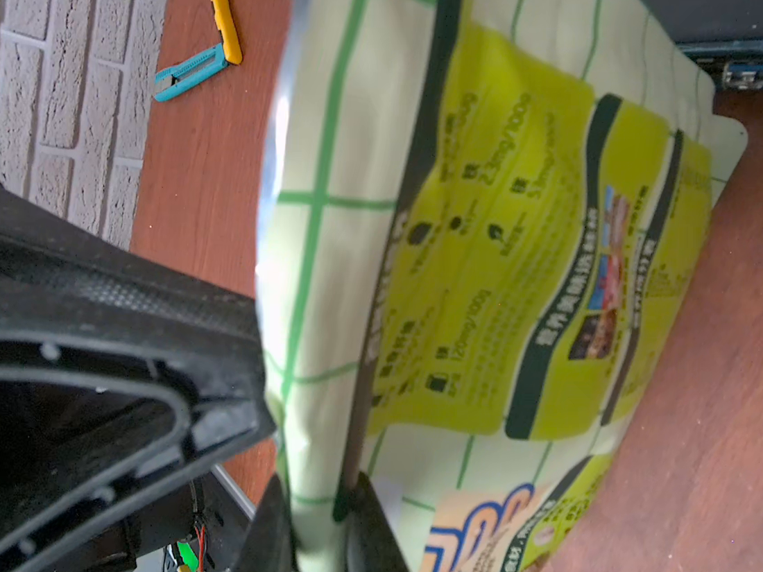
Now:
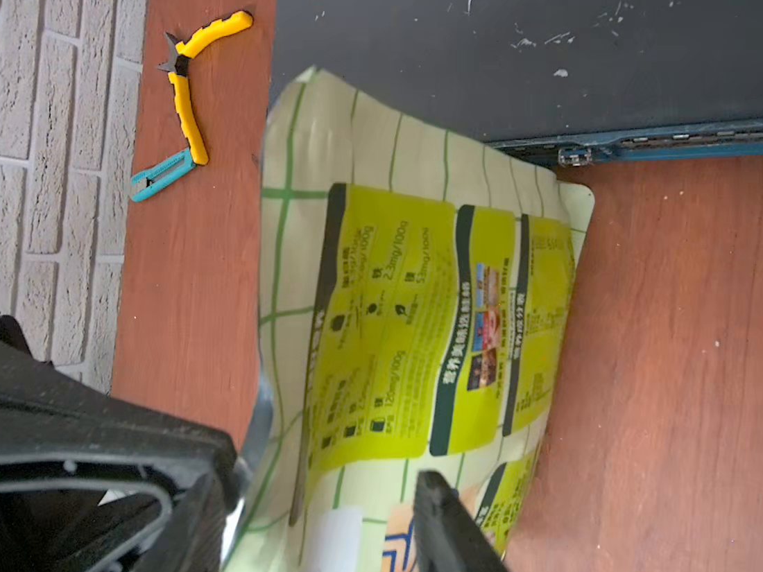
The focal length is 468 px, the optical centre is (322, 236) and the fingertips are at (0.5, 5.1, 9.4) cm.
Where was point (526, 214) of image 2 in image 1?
[681, 130]
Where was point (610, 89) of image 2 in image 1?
out of view
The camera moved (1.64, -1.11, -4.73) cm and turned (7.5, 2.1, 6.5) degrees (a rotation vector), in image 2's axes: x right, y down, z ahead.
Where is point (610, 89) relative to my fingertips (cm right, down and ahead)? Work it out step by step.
Match in image 1: out of view, so can't triangulate
Depth ≈ 20.4 cm
Right of the camera ≈ 12.6 cm
Down from the camera ≈ -6.0 cm
Offset = (right, down, depth) - fingertips = (12.6, -6.0, 20.4) - (0.5, 5.1, 9.4) = (12.1, -11.1, 11.0) cm
If I closed now, would that point be between the fingertips? no
